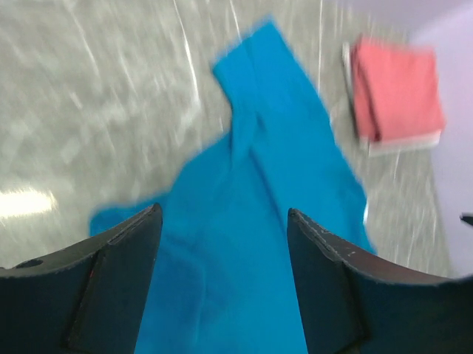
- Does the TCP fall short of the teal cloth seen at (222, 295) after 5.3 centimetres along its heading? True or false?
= false
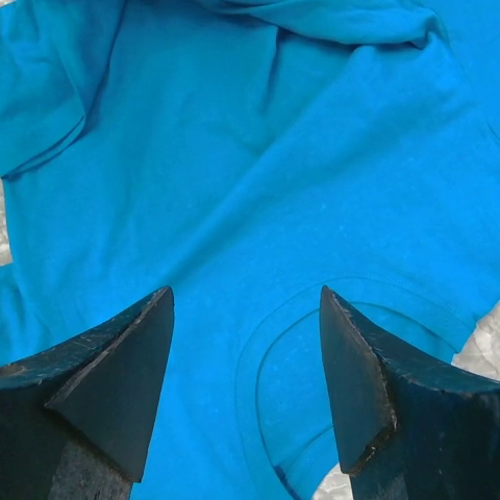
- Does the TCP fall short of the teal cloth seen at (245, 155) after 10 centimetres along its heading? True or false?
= true
